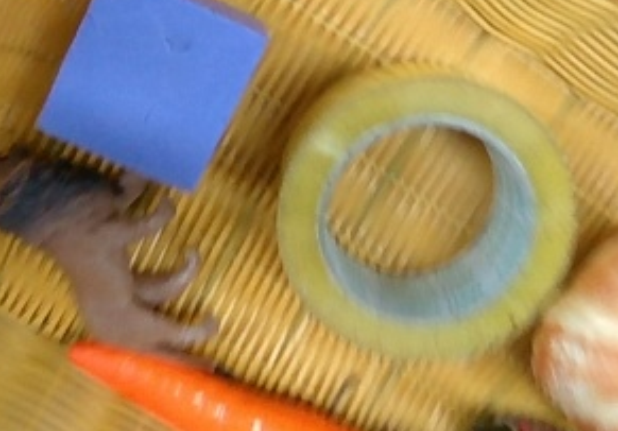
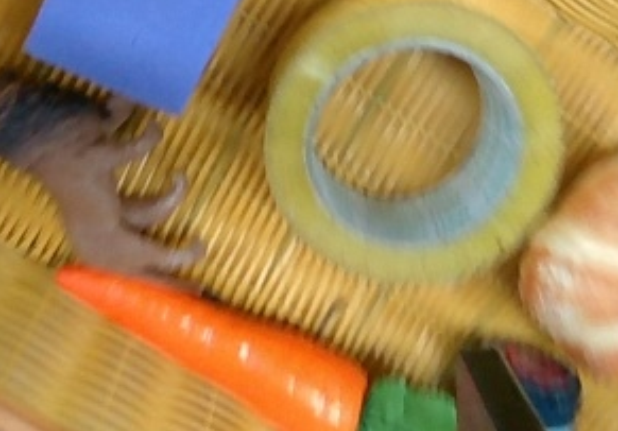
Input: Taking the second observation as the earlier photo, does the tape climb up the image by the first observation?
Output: No.
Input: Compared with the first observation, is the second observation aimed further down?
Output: Yes.
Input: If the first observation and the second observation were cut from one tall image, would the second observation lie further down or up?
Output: Down.
